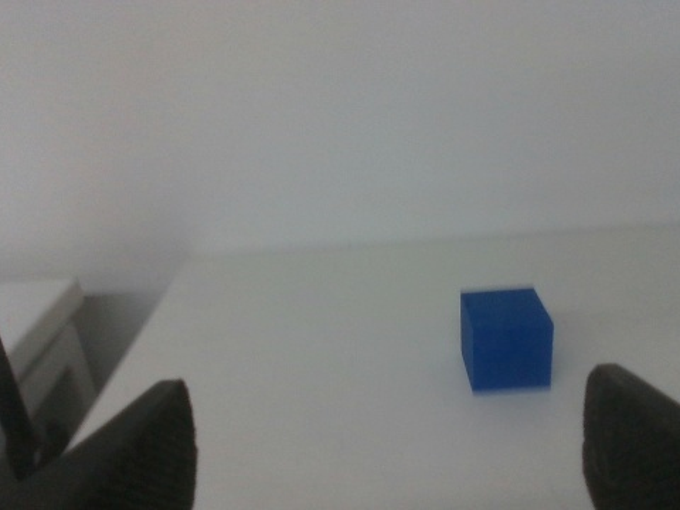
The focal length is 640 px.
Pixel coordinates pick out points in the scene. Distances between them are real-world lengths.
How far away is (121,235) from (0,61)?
19.2cm

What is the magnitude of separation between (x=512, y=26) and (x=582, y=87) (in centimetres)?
8.9

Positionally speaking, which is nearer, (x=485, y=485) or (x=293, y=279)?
(x=485, y=485)

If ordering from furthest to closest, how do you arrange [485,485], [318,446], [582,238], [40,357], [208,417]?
[582,238]
[40,357]
[208,417]
[318,446]
[485,485]

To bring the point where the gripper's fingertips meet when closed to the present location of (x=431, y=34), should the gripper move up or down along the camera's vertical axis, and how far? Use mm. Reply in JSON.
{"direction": "up", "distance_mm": 230}

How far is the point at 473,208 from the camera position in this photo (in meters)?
0.644

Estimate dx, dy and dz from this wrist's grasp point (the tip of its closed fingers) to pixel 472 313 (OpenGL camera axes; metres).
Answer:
(0.078, -0.008, -0.302)

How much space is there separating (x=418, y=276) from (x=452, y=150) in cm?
13.1

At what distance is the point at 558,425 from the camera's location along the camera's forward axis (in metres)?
0.387

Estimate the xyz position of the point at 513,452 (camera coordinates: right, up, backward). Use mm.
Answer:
(102, -116, -372)

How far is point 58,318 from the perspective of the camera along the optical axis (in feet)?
2.001

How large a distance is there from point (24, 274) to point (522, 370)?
21.25 inches

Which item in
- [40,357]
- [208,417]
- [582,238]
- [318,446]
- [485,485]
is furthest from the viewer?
[582,238]

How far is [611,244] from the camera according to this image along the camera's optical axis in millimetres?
609

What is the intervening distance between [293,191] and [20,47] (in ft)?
0.910

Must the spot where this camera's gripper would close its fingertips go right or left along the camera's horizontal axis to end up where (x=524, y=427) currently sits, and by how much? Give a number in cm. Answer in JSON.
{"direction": "right", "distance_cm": 10.3}

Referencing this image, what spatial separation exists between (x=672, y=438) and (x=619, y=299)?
0.466 m

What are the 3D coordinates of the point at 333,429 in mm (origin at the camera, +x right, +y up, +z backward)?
(-4, -111, -408)

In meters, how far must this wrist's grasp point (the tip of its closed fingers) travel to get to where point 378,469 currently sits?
0.270

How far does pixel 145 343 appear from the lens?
1.751 feet

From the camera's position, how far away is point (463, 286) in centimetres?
56.2

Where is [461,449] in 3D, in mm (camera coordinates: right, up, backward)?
(72, -116, -378)

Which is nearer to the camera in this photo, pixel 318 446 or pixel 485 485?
pixel 485 485

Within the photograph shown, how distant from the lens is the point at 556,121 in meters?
0.603

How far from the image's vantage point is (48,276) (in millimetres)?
703

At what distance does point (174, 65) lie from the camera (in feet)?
1.974
